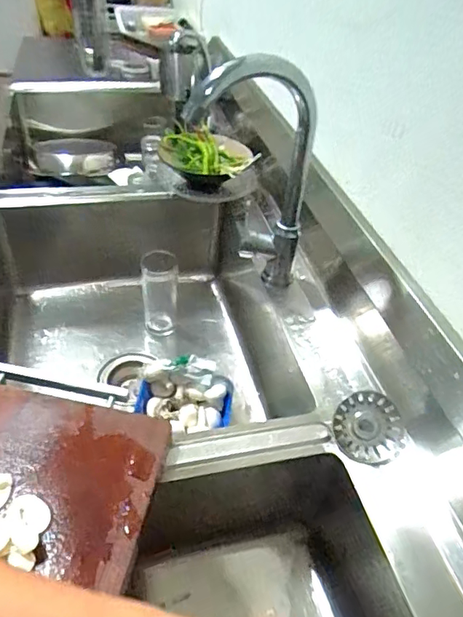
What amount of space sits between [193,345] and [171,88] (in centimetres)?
71.8

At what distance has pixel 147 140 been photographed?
112.8 cm

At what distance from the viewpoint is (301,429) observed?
546mm

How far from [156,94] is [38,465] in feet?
3.547

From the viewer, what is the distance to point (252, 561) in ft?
2.017

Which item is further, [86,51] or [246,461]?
[86,51]

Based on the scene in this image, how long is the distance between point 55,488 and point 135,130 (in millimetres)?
1144

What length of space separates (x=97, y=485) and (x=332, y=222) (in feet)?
1.556

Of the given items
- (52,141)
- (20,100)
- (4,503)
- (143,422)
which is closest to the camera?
(4,503)

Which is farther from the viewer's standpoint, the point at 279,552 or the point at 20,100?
the point at 20,100

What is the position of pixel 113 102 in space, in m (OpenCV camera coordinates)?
(-0.312, -0.547, 1.297)

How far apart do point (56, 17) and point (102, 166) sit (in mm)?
1692

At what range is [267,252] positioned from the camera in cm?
70.6

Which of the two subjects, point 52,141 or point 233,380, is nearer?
point 233,380

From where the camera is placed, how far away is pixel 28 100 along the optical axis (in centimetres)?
122.6

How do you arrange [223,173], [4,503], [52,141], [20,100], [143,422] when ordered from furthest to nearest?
[52,141], [20,100], [223,173], [143,422], [4,503]

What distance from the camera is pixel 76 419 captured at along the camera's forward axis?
49.7cm

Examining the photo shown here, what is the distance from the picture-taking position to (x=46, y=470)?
453 mm

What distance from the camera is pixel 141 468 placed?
1.522 ft

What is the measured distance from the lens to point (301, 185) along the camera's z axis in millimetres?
637

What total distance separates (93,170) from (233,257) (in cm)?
42.8

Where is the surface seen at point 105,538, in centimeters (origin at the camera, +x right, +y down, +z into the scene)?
(-10.7, 19.5, 41.6)

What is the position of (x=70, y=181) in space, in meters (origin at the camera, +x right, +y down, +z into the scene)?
(-0.313, -0.246, 0.949)
